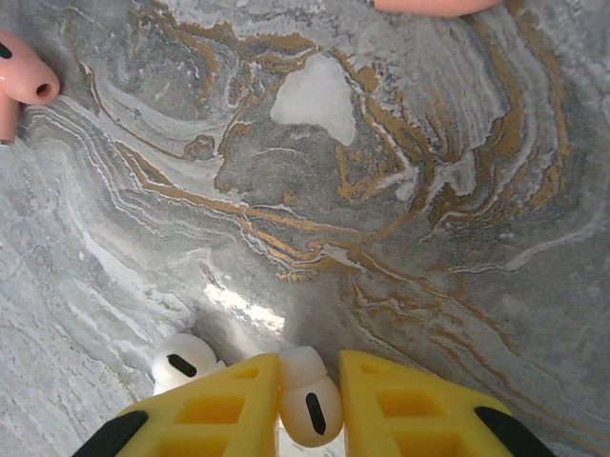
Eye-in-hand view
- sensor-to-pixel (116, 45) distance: 101 millimetres
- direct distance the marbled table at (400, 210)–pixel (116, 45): 88 millimetres
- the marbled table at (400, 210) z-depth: 84 millimetres
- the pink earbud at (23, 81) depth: 102 millimetres
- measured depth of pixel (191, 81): 96 millimetres
